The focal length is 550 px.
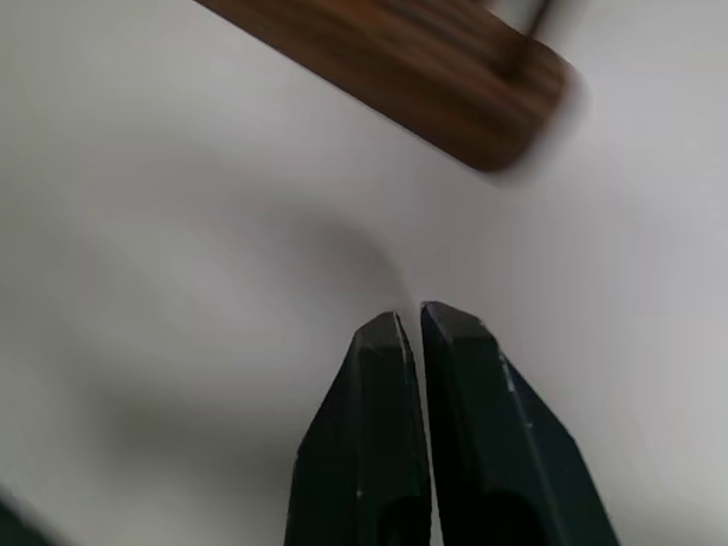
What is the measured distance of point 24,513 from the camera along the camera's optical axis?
0.289ft

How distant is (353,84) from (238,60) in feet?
0.081

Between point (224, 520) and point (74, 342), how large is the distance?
0.140 ft

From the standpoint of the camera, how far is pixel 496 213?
0.363 feet

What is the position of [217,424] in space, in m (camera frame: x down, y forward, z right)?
(0.027, 0.095, -0.026)

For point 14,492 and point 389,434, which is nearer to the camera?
point 389,434

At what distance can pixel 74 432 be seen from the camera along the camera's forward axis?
94mm

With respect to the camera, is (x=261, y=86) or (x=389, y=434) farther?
(x=261, y=86)

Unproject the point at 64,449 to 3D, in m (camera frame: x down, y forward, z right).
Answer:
(0.031, 0.093, -0.052)

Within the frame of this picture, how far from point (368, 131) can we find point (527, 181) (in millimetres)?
34

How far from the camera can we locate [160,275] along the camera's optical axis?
0.104m

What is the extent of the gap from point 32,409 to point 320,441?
0.197 feet

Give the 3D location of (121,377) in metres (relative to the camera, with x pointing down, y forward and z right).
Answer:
(0.019, 0.097, -0.044)

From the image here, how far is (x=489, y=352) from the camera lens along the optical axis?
7.2 cm

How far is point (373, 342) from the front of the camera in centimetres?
7.8

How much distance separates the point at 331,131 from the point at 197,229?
3.4 cm

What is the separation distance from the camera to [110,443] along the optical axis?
0.093 metres

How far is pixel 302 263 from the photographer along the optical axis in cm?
10.7

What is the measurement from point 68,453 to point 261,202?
0.188 feet

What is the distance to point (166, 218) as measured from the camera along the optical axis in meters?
0.107
